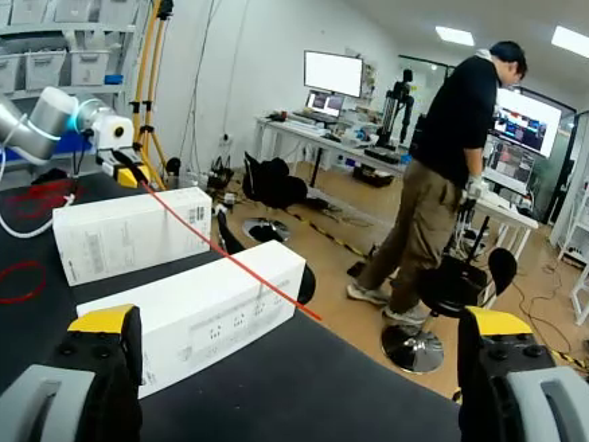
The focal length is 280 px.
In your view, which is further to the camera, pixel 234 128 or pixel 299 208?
pixel 234 128

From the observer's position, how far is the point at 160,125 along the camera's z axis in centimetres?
235.7

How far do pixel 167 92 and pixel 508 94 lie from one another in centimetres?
282.2

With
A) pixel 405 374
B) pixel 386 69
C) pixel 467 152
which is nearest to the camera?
pixel 467 152

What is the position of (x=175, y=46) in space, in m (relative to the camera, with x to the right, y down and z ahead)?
(-1.115, -1.567, 2.071)

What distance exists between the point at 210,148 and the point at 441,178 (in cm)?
245.6

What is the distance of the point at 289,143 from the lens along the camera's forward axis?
2.946m

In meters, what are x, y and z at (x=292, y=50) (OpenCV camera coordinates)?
(-0.035, -2.143, 3.115)

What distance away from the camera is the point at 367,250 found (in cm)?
222.9

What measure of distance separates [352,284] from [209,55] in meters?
2.451

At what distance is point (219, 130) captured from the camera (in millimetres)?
2911

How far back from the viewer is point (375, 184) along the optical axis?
3885 millimetres

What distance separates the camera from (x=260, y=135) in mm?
2506

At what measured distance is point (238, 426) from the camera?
0.808 ft

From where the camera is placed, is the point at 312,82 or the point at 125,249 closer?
the point at 125,249

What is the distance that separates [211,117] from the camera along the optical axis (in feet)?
9.052

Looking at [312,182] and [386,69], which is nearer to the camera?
[312,182]

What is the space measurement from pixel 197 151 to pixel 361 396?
9.493 ft

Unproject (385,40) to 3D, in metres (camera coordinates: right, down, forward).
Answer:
(1.794, -3.497, 4.542)

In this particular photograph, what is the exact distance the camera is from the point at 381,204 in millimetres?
3227

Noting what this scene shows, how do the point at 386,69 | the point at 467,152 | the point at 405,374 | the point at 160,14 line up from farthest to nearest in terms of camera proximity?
the point at 386,69 > the point at 160,14 > the point at 405,374 > the point at 467,152

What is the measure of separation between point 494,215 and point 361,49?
4017 mm

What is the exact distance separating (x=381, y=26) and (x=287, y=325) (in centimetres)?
551.8
